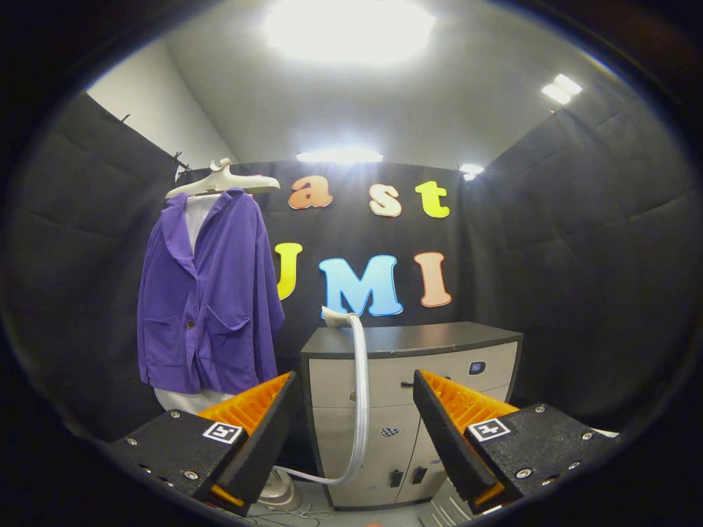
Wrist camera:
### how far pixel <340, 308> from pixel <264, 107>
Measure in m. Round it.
2.58 meters.

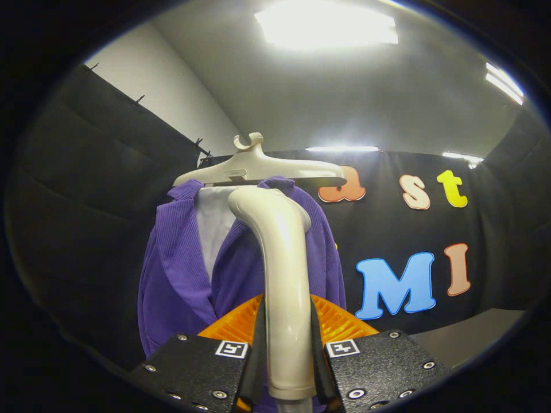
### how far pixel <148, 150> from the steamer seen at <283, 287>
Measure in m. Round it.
1.04 meters.

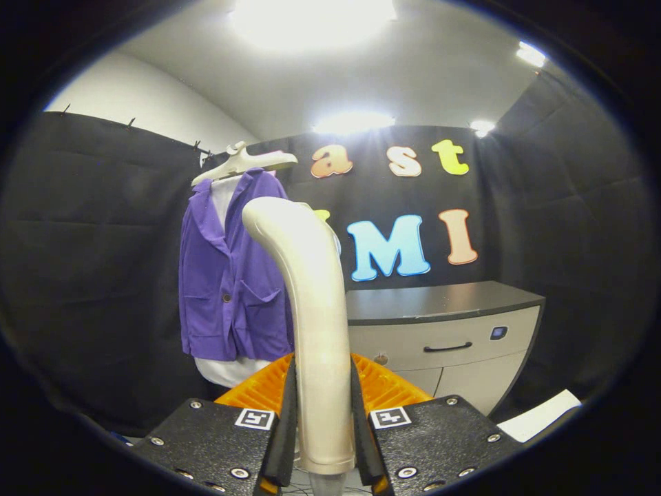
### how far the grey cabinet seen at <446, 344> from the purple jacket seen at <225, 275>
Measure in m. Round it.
0.55 meters.

